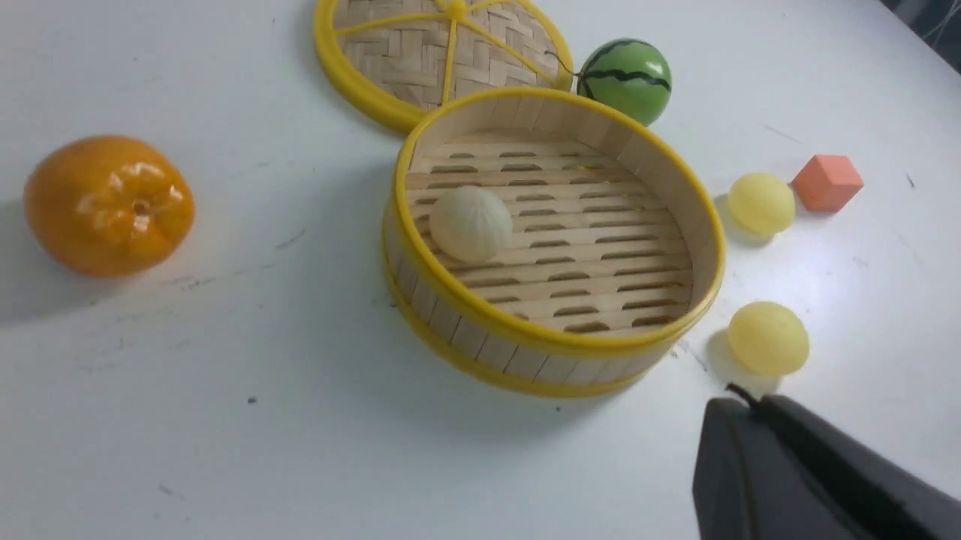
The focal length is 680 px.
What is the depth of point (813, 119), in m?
0.69
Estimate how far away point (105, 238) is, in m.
0.35
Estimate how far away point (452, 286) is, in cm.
36.9
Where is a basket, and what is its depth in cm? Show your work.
Pixel: (579, 261)
Edges: (387, 206), (720, 282)
Apparent size = √((720 - 387)² + (282 - 206)²) = 342 px
True size ≈ 21.0 cm
Distance = focal length · true size / apparent size = 680 · 21.0 / 342 = 41.8 cm
